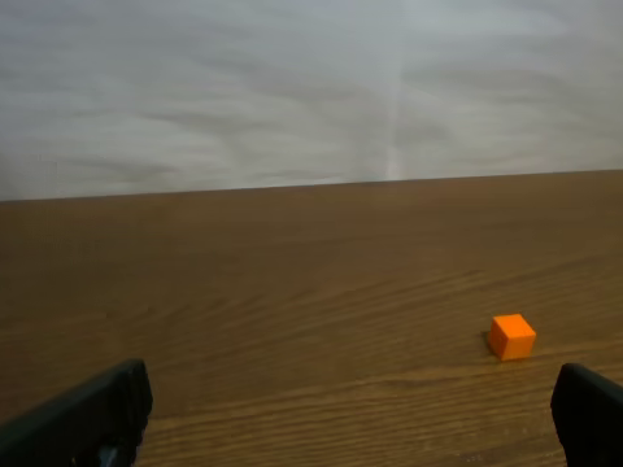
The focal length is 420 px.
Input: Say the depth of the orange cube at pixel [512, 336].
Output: 34.0 cm
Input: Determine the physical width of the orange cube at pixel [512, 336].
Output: 3.8 cm
